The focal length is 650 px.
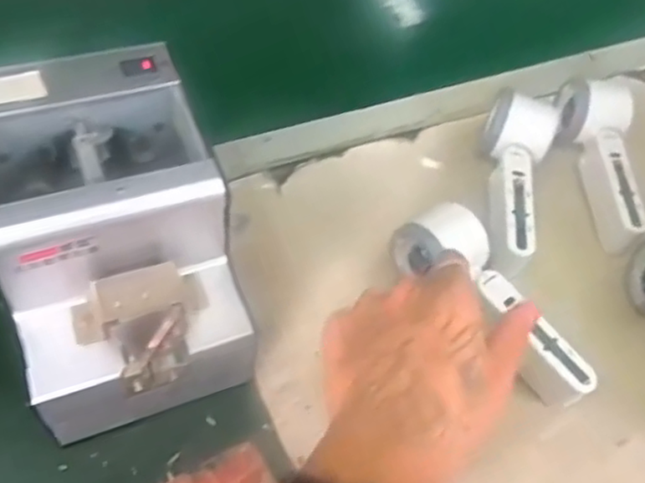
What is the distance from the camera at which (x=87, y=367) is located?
0.346 m

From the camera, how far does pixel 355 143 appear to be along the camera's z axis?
1.835 ft

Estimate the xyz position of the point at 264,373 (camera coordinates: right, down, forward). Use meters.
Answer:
(-0.039, 0.090, 0.442)

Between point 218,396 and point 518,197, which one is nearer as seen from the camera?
point 218,396

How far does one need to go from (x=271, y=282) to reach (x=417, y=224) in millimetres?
116

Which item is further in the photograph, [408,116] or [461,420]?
[408,116]

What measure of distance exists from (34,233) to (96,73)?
0.111 metres

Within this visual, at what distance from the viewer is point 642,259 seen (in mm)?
501

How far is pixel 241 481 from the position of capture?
364mm

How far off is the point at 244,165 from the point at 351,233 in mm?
104

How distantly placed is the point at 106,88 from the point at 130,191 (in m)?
0.075

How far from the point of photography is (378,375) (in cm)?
32.4

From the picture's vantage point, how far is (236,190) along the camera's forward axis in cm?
51.4

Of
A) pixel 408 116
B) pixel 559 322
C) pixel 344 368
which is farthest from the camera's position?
pixel 408 116

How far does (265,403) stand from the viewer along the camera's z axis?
0.427 meters

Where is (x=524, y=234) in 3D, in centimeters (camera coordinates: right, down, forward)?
(15.2, -0.5, 48.7)

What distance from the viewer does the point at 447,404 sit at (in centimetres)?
31.6

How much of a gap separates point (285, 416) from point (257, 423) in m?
0.019

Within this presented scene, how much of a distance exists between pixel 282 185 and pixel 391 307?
0.697 ft

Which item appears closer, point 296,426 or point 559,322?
point 296,426

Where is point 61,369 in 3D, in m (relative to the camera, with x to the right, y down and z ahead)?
(-0.138, 0.068, 0.343)

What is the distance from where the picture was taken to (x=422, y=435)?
12.15 inches

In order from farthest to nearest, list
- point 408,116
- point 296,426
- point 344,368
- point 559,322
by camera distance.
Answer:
point 408,116
point 559,322
point 296,426
point 344,368
